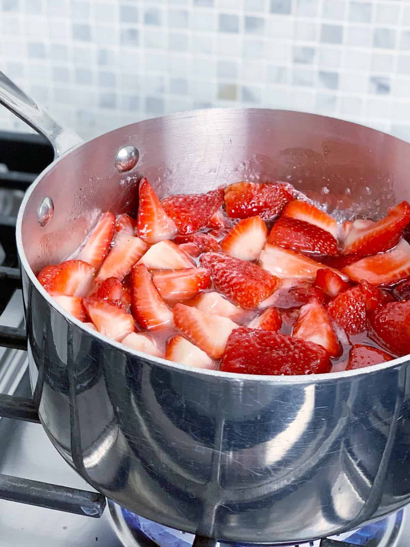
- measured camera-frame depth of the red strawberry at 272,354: 395 mm.
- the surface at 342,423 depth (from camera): 348 mm.
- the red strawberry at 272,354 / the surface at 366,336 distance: 88 mm.
